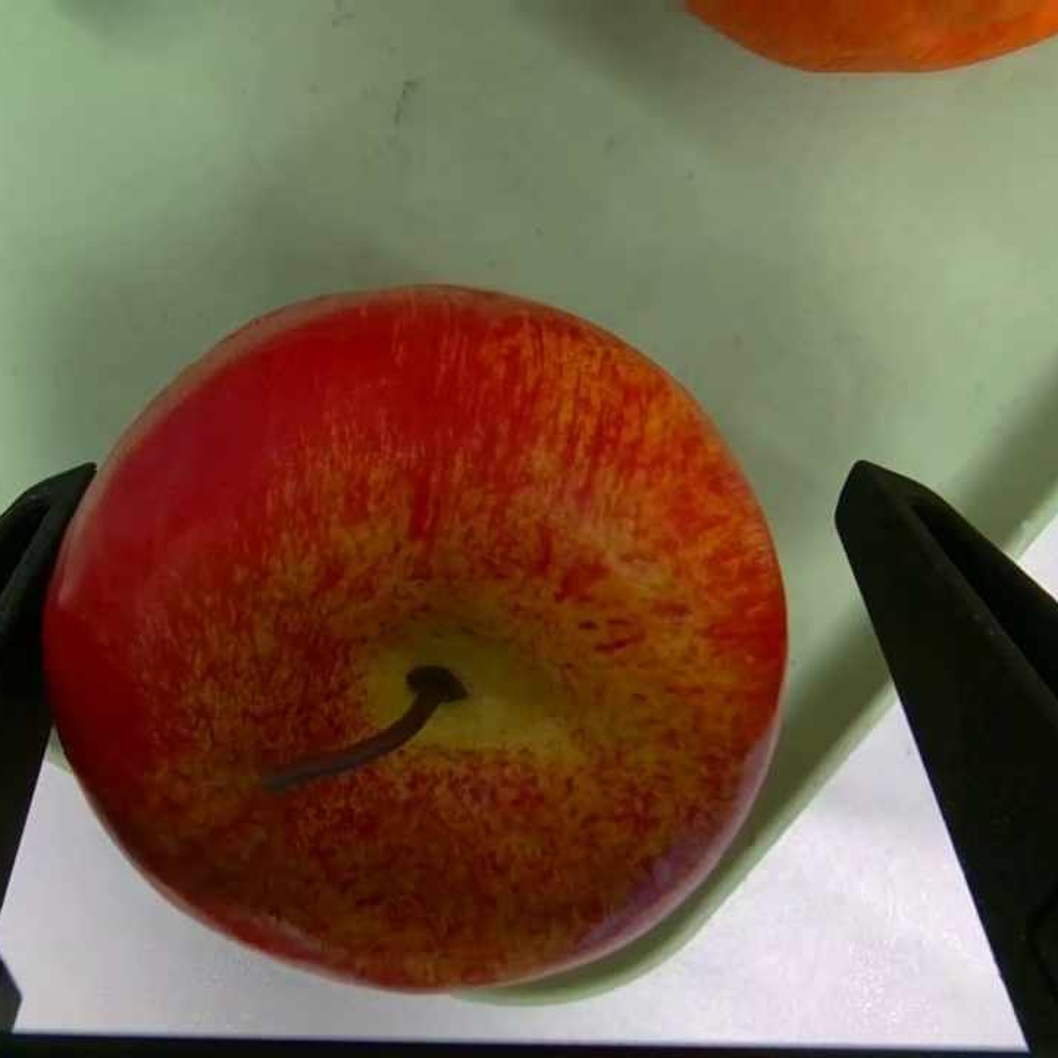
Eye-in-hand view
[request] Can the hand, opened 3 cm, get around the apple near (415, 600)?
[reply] no
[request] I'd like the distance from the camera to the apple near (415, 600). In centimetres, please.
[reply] 8.3 cm
